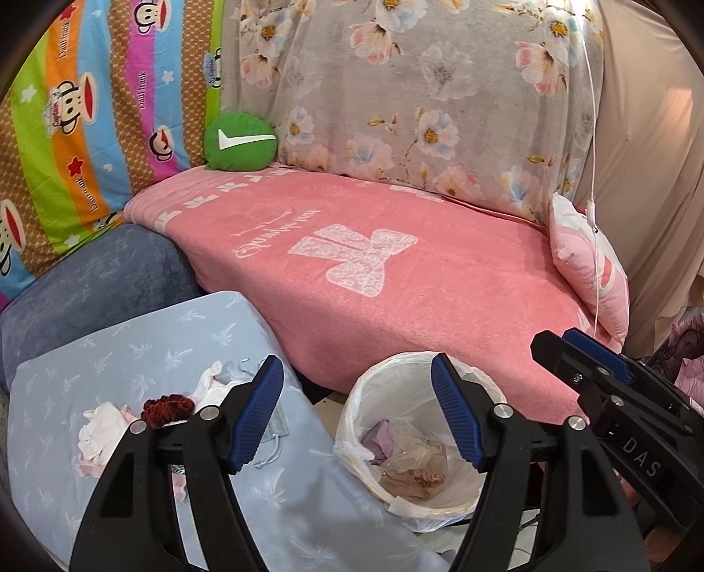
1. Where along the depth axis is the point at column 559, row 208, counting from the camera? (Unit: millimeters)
630 millimeters
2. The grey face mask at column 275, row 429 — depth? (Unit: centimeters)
28.8 centimeters
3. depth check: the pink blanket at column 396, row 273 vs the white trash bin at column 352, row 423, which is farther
The pink blanket
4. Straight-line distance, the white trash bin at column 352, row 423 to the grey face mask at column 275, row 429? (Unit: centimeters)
9.5 centimeters
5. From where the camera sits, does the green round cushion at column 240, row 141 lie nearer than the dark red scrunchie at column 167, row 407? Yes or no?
No
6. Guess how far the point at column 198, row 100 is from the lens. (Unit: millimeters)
794 millimeters
